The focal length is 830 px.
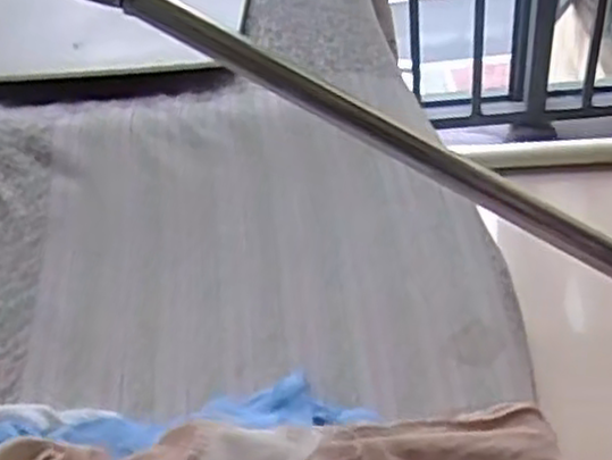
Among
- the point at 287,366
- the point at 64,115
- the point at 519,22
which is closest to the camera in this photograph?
the point at 287,366

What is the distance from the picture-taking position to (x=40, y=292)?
540 mm

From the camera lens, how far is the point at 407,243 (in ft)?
1.741

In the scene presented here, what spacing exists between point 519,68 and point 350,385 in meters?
1.370

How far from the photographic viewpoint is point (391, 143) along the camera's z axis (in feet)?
1.385

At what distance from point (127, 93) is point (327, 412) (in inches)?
13.08

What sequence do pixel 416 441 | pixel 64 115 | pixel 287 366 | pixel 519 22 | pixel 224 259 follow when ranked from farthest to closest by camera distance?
pixel 519 22
pixel 64 115
pixel 224 259
pixel 287 366
pixel 416 441

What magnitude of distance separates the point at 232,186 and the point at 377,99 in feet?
0.489

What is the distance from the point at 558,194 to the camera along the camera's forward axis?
5.404ft

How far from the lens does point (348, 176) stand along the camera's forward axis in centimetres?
56.7

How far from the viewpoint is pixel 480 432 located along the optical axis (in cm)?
43.7

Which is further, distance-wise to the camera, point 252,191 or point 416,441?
point 252,191

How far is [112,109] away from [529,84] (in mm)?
1223

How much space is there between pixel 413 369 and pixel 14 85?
1.347 feet

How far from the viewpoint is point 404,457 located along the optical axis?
42.8 centimetres

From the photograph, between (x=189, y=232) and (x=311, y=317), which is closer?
(x=311, y=317)

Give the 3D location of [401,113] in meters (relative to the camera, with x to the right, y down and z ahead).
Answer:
(0.077, -0.094, 0.658)

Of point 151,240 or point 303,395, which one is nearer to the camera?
point 303,395

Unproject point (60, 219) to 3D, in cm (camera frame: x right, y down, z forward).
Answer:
(-16.4, -0.8, 57.1)

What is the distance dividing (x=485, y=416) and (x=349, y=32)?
360 mm

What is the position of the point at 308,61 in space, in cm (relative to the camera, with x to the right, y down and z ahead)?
(0.2, -13.4, 65.4)

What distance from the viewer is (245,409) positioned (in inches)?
18.02

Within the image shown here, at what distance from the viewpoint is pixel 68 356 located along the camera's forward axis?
0.509 meters
